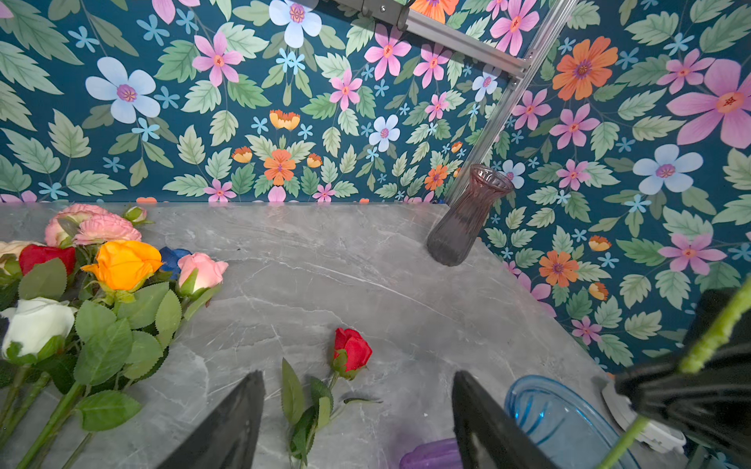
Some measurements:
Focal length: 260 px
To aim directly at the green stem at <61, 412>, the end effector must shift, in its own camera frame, down.
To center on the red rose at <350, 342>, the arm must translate left.
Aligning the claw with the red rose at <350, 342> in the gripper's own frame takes 11mm left and 203mm down.
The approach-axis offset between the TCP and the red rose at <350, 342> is 208mm.
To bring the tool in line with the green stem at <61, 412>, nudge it left.
